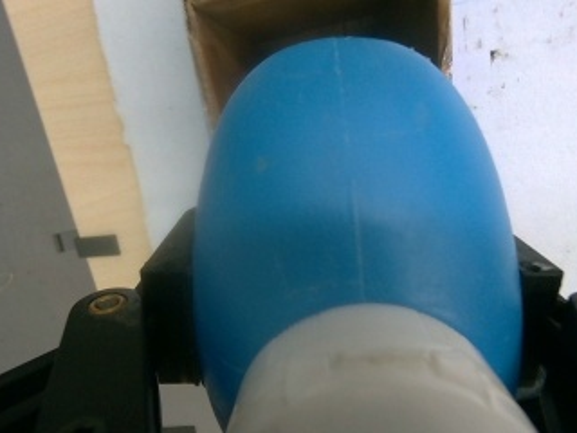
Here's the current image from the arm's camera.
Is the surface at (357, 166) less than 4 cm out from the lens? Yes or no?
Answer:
No.
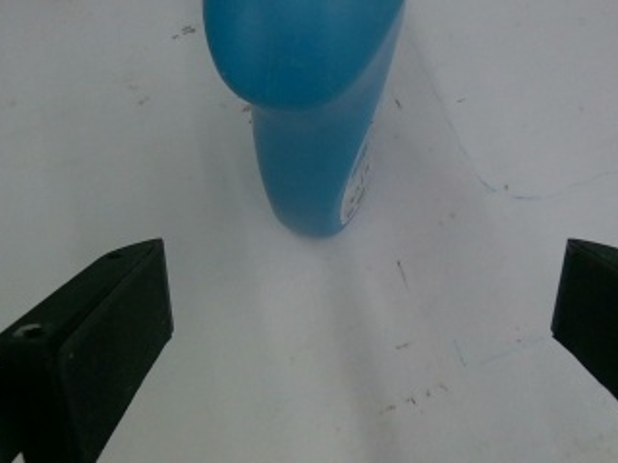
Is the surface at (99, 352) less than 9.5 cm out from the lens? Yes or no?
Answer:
Yes.
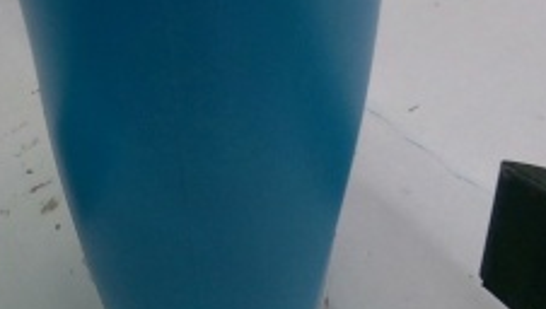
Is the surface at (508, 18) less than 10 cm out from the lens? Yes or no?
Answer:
No.
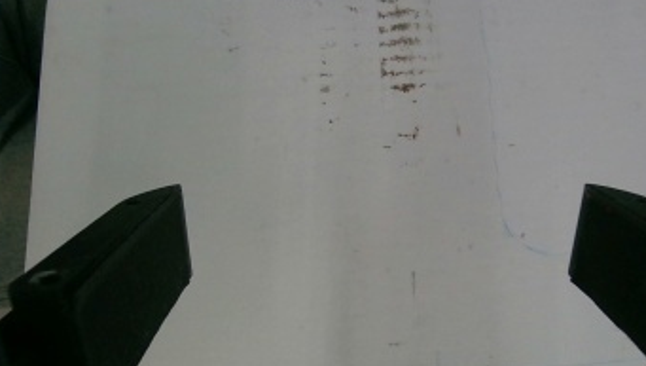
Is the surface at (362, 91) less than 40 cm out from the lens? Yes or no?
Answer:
Yes.
